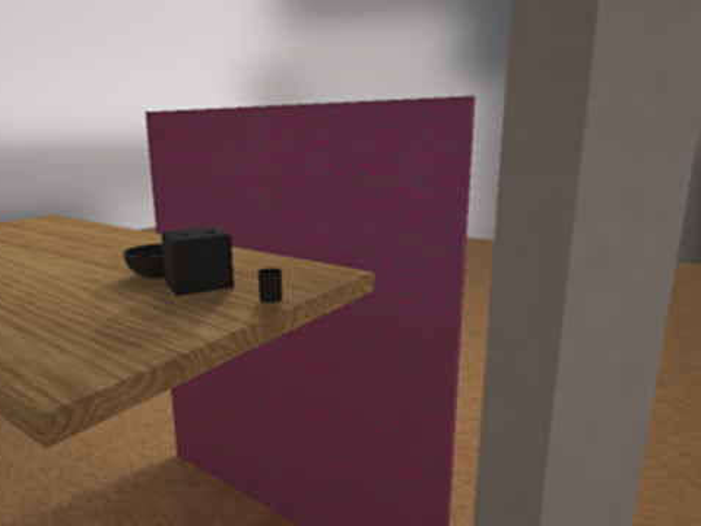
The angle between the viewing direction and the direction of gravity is 75 degrees.
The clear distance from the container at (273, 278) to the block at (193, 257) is 6.1 cm.
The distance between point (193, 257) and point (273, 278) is 11.7 cm.
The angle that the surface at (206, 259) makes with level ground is 90 degrees.
